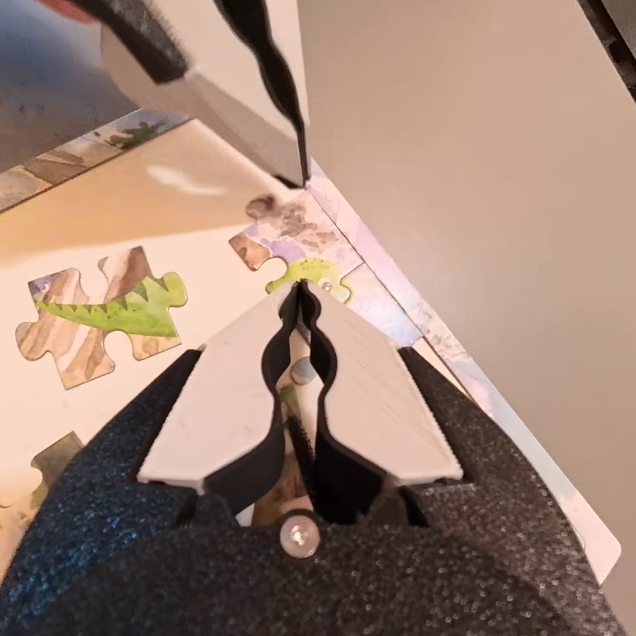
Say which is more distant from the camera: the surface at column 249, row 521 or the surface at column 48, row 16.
the surface at column 48, row 16
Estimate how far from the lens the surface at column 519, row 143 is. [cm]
about 20.6cm
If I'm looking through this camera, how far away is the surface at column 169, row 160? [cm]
about 15.6cm
